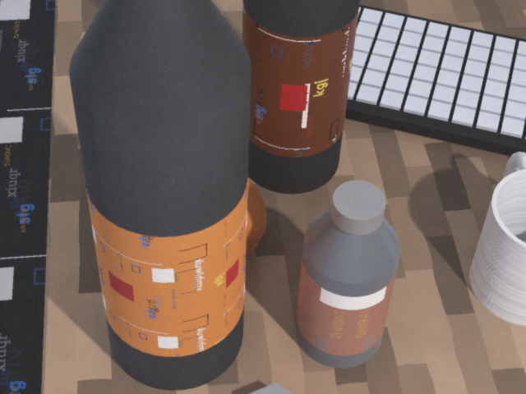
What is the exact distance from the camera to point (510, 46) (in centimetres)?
84.1

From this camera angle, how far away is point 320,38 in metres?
0.639

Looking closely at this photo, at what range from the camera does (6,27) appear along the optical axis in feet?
6.794

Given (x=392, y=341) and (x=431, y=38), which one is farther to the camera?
(x=431, y=38)

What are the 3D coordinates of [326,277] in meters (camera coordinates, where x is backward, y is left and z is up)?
(-0.587, -0.037, -0.046)

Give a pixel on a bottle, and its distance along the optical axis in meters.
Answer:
(347, 277), 0.582 meters

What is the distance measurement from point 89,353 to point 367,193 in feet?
0.706

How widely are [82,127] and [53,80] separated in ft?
1.145

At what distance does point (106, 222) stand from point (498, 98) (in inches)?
15.35

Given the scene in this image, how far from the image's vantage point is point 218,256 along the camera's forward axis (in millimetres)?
551

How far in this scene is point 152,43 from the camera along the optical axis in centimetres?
44.8

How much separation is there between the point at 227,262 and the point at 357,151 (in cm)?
24.7

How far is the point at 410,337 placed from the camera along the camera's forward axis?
67.0 centimetres

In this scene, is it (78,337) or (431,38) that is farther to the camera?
(431,38)

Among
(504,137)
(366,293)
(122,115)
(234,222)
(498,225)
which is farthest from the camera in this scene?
(504,137)

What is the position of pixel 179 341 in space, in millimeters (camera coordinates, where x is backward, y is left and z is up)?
(-596, 49, -85)

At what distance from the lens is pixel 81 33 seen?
0.861m

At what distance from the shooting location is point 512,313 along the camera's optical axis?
0.673 m
